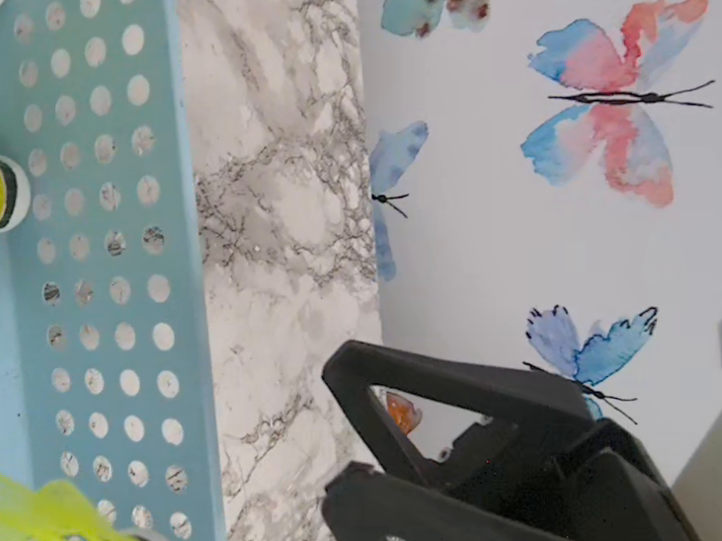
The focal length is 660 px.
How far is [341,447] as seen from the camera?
529mm

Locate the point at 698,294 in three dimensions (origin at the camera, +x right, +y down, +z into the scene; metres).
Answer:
(0.239, 0.018, 0.607)

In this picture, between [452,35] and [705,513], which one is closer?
[705,513]

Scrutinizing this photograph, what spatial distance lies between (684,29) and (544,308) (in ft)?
0.723

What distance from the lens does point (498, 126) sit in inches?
25.23

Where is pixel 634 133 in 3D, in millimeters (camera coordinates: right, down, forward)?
(198, -100, 612)

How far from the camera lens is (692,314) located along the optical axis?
23.99 inches

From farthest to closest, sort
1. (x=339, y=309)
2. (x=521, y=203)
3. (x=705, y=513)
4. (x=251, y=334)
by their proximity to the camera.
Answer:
(x=521, y=203), (x=339, y=309), (x=251, y=334), (x=705, y=513)

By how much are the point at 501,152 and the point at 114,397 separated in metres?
0.489

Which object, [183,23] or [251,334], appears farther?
[251,334]

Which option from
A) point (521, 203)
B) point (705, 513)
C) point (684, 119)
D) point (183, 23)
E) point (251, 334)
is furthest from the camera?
point (521, 203)

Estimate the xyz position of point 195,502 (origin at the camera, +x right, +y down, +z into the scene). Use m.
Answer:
(-0.053, 0.071, 0.209)

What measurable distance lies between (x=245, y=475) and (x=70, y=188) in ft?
0.757

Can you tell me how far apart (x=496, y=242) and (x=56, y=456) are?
48.5 centimetres

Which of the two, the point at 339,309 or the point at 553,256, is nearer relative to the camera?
the point at 339,309

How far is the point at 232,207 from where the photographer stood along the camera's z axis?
391mm

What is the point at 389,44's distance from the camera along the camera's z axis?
0.663 metres

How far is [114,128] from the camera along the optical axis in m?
0.206

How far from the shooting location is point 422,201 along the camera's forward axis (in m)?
0.666

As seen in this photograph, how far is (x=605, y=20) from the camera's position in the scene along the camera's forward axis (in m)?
0.611

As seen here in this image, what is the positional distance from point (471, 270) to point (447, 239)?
0.033 metres

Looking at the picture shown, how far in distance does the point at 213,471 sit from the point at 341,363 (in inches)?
2.04

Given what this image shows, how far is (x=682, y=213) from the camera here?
60.6 cm
